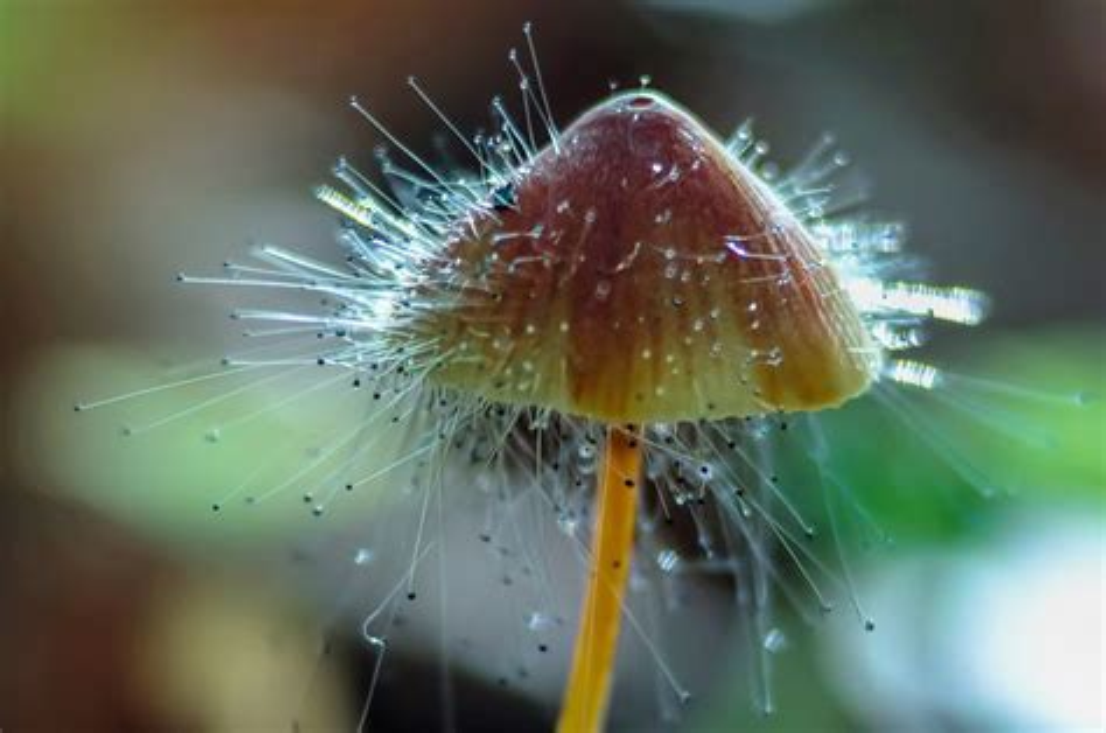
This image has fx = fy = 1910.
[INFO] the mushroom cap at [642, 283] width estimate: 13 mm
